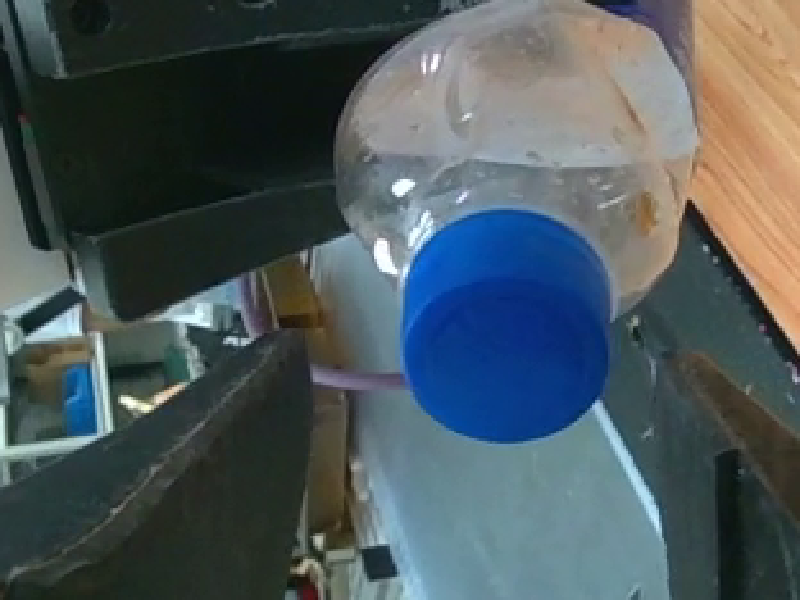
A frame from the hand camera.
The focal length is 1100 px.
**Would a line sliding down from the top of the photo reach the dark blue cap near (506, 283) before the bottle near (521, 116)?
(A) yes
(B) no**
B

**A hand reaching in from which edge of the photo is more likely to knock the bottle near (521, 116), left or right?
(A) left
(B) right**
B

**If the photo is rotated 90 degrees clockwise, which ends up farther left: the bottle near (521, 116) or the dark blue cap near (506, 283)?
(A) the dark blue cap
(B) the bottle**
A

